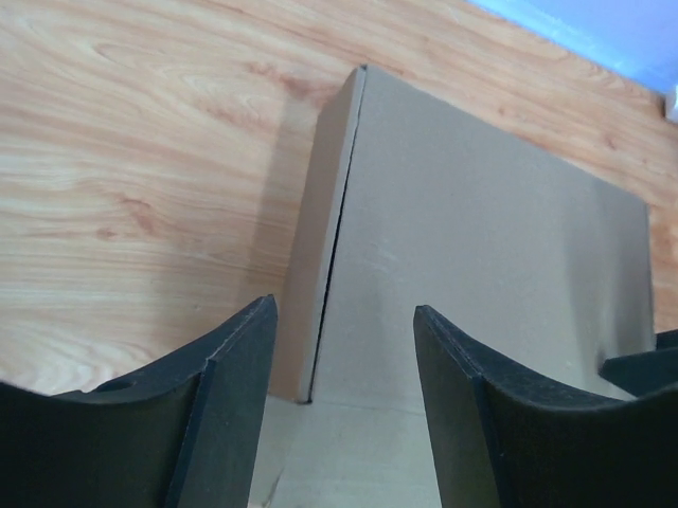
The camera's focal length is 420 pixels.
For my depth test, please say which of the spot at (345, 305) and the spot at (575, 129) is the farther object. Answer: As for the spot at (345, 305) and the spot at (575, 129), the farther away is the spot at (575, 129).
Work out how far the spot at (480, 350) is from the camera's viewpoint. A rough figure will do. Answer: From where the picture was taken, the spot at (480, 350) is about 10 cm away.
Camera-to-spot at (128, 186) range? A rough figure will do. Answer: The camera is separated from the spot at (128, 186) by 23 cm.
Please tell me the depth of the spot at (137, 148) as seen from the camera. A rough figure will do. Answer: Along the camera's viewing axis, the spot at (137, 148) is 23 cm out.
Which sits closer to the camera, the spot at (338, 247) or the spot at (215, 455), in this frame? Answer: Between the spot at (338, 247) and the spot at (215, 455), the one closer to the camera is the spot at (215, 455).
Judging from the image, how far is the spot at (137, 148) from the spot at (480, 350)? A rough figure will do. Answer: From the spot at (137, 148) to the spot at (480, 350) it is 22 cm.
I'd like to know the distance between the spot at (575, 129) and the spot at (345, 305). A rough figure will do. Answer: The estimated distance from the spot at (345, 305) to the spot at (575, 129) is 34 cm.
